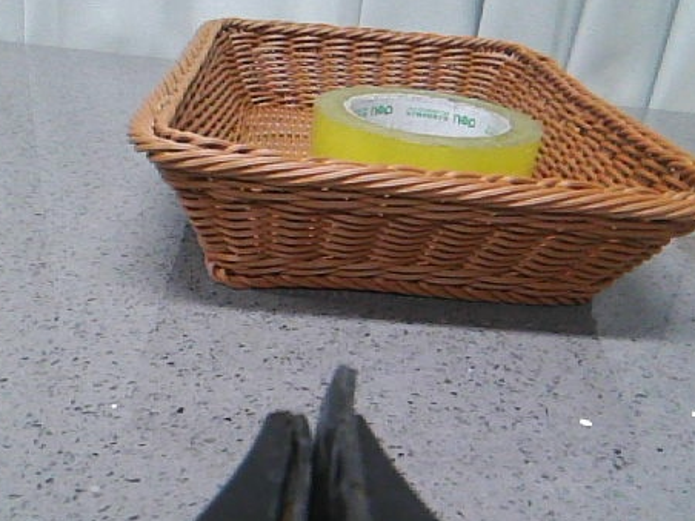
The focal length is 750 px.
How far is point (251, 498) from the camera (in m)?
0.089
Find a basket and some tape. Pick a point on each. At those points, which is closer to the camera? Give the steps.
Basket: at (282, 219), depth ≈ 29.0 cm
Tape: at (432, 122), depth ≈ 40.8 cm
Depths: 29.0 < 40.8
Answer: basket
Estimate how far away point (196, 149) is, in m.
0.267
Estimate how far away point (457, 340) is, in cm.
30.4
